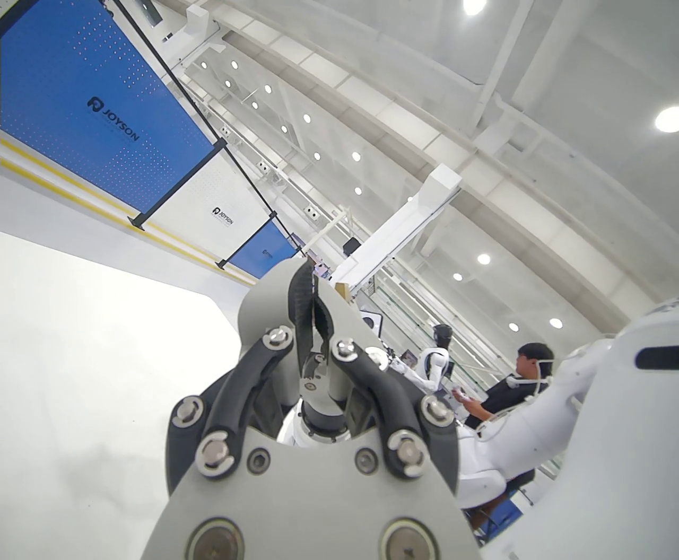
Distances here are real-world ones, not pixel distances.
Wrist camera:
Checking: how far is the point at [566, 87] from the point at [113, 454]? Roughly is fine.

around 23 feet

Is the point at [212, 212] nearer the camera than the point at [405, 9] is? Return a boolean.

true

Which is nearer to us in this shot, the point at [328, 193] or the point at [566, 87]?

the point at [566, 87]

